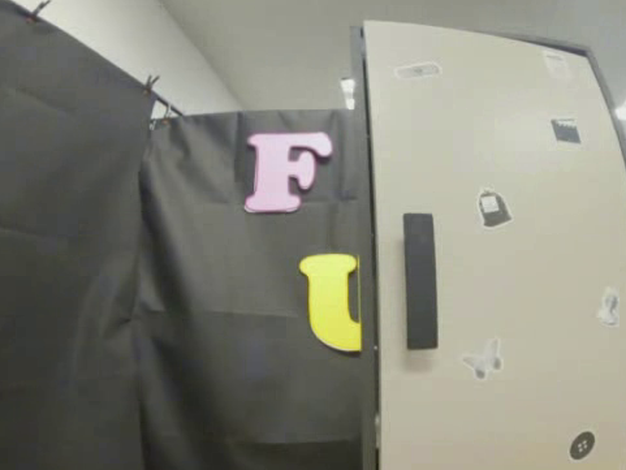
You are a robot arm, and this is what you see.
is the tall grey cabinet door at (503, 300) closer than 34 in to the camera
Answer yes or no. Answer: yes
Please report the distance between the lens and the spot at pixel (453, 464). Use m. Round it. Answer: 0.37 m
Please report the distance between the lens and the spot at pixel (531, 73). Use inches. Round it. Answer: 20 in
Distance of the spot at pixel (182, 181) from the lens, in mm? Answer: 1368 mm
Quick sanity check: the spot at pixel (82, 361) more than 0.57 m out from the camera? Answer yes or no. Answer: yes
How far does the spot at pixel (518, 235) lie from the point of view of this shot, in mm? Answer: 441 mm
